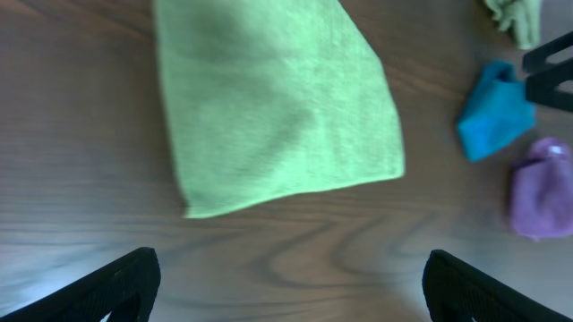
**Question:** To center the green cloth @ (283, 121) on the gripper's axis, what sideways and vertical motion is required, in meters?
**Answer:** The gripper should go 0.006 meters to the left and 0.030 meters down.

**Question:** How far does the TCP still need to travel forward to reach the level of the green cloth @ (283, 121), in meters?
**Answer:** About 0.241 meters, forward only.

